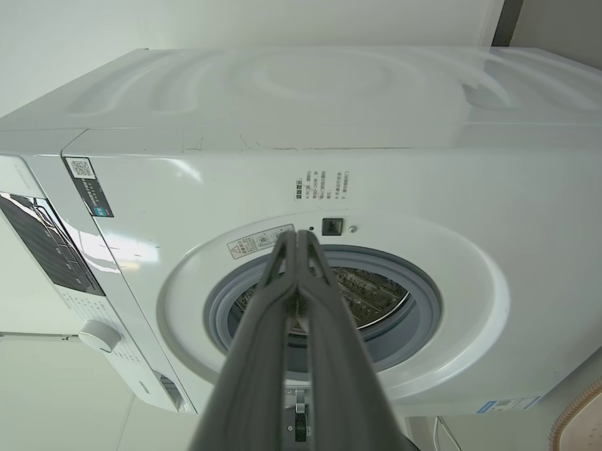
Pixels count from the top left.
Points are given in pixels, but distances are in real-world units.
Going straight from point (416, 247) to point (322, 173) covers 16.1 cm.
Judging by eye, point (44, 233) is 32.8 cm from the camera.
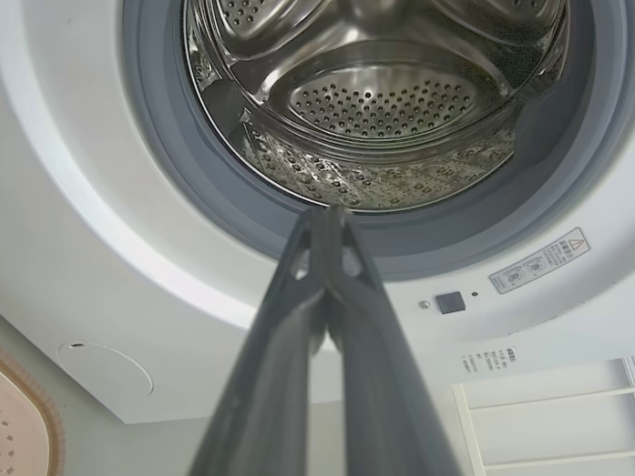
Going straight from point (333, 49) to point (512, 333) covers 47.8 cm.
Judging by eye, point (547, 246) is 35.7 cm from the camera.
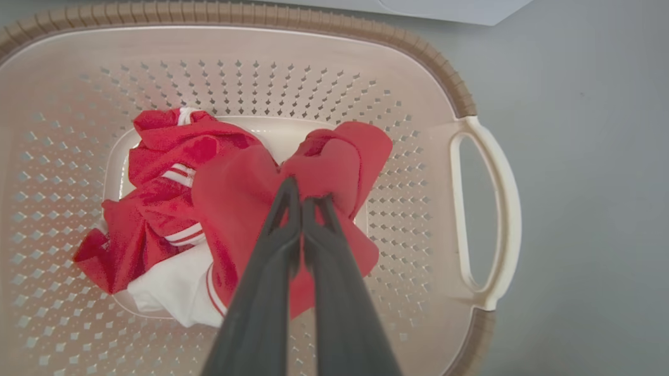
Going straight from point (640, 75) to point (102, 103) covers 66.5 cm.
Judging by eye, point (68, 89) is 19.0 cm from the camera.
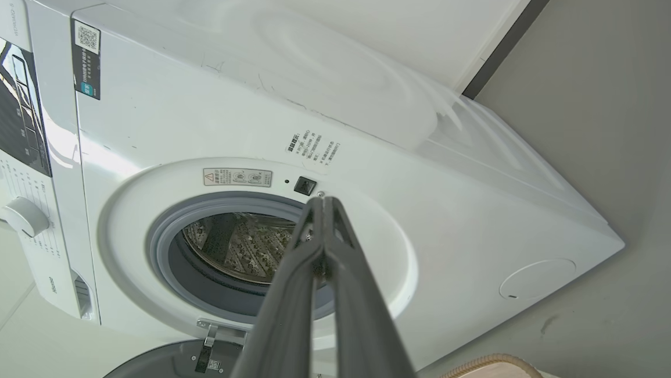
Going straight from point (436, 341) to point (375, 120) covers 49.2 cm.
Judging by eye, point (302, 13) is 72.9 cm from the camera.
